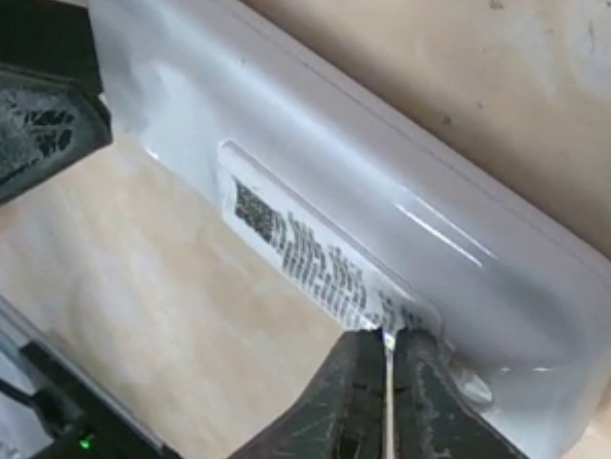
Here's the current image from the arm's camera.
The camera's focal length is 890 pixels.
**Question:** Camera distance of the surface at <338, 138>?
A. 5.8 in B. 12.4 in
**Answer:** A

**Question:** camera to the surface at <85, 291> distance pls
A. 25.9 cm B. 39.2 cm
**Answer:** B

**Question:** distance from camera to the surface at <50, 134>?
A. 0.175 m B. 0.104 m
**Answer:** A

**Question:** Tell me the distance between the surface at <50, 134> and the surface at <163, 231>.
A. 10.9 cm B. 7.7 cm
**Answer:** A

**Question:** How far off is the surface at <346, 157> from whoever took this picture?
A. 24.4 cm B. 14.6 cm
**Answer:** B

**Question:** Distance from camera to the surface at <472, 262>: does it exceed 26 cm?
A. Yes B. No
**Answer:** B

